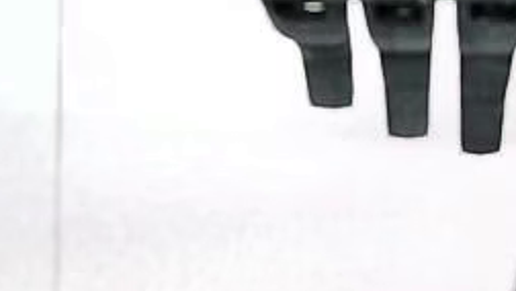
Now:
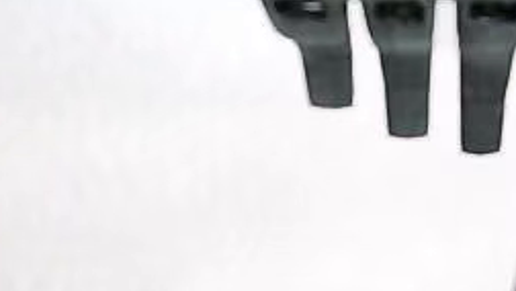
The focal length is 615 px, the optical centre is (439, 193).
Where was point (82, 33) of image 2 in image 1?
[178, 174]
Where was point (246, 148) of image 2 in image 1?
[325, 263]
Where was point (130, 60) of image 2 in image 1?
[219, 193]
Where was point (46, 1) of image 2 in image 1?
[147, 148]
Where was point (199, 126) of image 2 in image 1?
[282, 247]
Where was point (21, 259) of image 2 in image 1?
out of view
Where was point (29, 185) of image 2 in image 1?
out of view
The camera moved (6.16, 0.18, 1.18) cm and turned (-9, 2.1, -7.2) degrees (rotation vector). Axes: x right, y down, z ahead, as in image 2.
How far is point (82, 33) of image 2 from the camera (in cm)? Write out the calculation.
Match in image 1: (178, 174)
Lens distortion: small
With the camera's turn undone = (178, 174) rotated by (9, -2.1, 7.2) degrees = (156, 39)
Disparity in x = 156 − 82 = 74 px
Pixels from centre = 156 − 439 = -283 px
Depth = (focal length × move right − pixels from centre × move ahead) / disparity = (615 × 6.16 − (-283) × 1.18) / 74 = (3788.4 − (-333.94)) / 74 = 4122.34 / 74 = 55.7 cm
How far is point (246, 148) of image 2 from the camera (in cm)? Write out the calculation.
Match in image 1: (325, 263)
Lens distortion: small
With the camera's turn undone = (325, 263) rotated by (9, -2.1, 7.2) degrees = (300, 150)
Disparity in x = 300 − 246 = 54 px
Pixels from centre = 300 − 439 = -139 px
Depth = (focal length × move right − pixels from centre × move ahead) / disparity = (615 × 6.16 − (-139) × 1.18) / 54 = (3788.4 − (-164.02)) / 54 = 3952.42 / 54 = 73.2 cm
